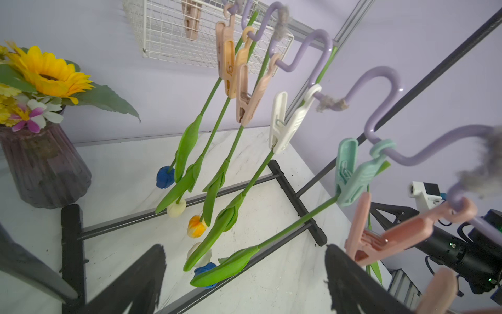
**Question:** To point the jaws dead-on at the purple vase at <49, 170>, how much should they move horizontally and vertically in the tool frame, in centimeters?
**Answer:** left by 33.5 cm and down by 6.9 cm

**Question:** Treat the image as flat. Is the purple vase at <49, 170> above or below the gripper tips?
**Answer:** above

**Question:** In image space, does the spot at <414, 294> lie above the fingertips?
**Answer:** no

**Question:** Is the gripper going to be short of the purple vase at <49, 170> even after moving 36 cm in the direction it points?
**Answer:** no

